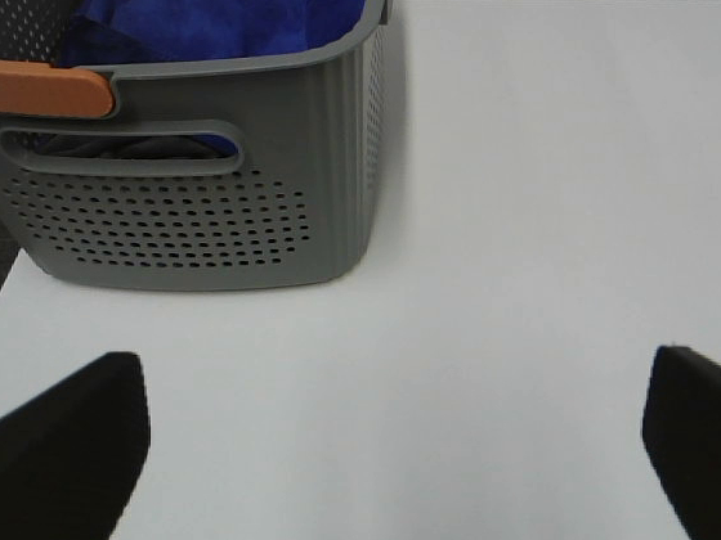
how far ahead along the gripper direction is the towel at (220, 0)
42.2 centimeters
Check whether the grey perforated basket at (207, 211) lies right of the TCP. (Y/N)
N
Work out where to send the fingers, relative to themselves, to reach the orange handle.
left 15.1 centimeters / up 3.0 centimeters / forward 18.6 centimeters
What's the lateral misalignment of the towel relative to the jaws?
left 12.9 centimeters
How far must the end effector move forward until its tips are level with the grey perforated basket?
23.9 centimeters
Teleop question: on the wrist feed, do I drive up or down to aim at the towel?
up
